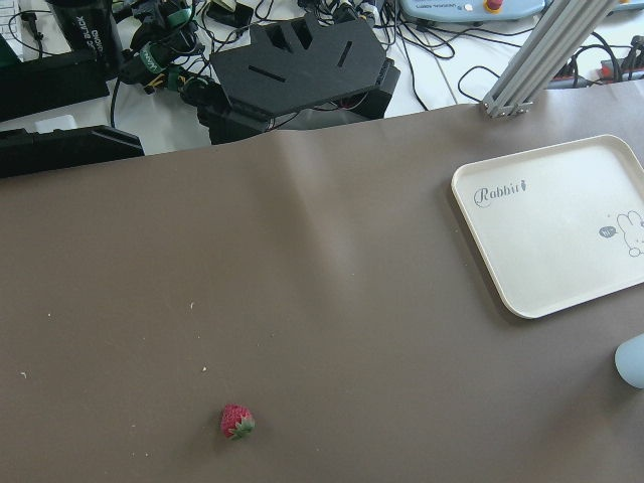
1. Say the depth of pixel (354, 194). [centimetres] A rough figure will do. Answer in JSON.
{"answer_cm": 61}
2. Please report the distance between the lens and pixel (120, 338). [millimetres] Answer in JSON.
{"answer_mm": 500}
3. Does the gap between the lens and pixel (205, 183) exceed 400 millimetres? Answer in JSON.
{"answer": true}
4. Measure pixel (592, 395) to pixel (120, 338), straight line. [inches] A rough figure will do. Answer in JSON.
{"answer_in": 22}
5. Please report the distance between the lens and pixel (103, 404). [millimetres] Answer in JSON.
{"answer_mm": 474}
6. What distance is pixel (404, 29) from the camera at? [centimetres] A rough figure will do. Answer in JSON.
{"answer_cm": 88}
